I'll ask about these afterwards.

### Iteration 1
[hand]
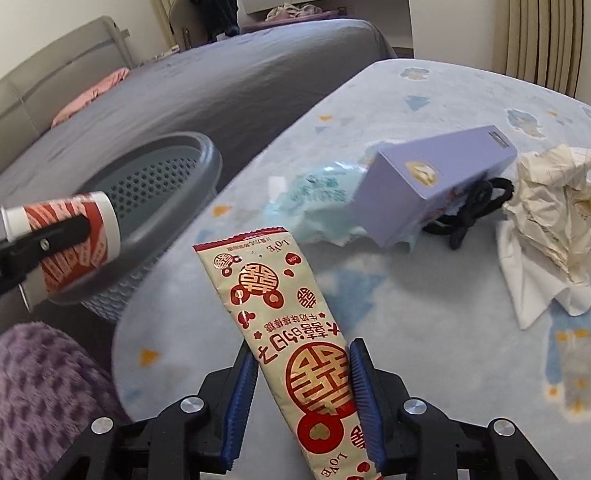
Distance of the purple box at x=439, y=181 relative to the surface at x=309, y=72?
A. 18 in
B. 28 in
B
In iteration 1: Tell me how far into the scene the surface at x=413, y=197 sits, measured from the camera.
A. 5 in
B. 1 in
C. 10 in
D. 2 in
A
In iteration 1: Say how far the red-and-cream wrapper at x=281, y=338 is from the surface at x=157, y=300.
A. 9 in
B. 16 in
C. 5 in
C

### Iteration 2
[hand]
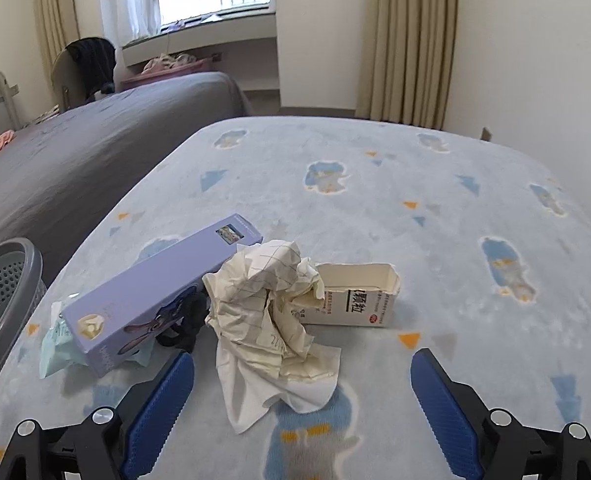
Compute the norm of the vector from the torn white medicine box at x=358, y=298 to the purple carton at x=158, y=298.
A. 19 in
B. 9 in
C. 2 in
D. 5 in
D
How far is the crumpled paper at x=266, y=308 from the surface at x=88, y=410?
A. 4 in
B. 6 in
B
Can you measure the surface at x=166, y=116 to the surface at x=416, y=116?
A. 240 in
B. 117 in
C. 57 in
C
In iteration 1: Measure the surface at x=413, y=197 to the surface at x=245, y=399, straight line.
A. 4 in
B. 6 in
A
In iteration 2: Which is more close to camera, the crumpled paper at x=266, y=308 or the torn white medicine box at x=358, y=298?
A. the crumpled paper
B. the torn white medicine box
A
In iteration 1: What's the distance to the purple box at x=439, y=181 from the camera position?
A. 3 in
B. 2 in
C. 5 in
C
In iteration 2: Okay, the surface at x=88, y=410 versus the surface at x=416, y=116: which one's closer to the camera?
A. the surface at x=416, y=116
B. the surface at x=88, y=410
B
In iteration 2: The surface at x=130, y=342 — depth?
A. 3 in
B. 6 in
B
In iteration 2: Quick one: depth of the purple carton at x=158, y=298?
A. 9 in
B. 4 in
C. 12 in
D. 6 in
D
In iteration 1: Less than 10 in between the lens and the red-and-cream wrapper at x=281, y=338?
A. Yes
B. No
A
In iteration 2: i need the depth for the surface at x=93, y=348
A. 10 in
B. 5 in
B
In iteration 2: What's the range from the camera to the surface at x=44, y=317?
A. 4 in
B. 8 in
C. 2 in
B
